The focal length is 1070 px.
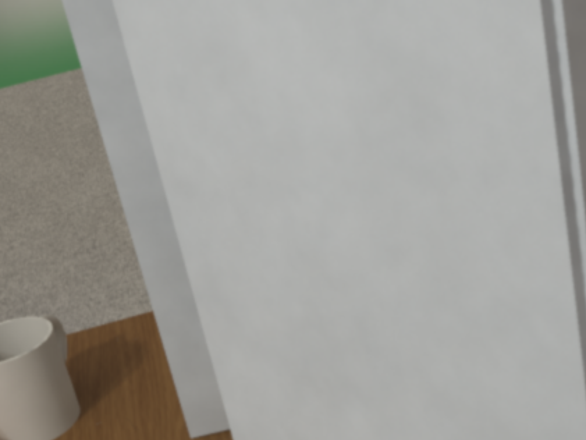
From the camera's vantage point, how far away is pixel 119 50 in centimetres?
67.5

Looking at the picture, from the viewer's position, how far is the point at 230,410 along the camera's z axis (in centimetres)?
60.2

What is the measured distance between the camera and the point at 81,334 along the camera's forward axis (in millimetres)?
986

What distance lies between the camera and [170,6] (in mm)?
486

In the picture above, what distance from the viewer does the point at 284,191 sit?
0.48 meters

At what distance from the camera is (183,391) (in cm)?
76.8

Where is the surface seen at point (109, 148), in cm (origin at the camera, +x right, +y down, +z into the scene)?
(-11.9, -4.7, 69.7)

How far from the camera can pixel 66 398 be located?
2.737 ft

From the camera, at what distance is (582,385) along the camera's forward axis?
1.314 feet

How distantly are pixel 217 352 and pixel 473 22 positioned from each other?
278mm

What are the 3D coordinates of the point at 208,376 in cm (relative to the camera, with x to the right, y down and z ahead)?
(-6.1, 11.2, 76.6)

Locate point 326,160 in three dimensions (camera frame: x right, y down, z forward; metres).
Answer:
(0.014, -0.025, 0.453)

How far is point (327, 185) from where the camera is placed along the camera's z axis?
0.46 meters
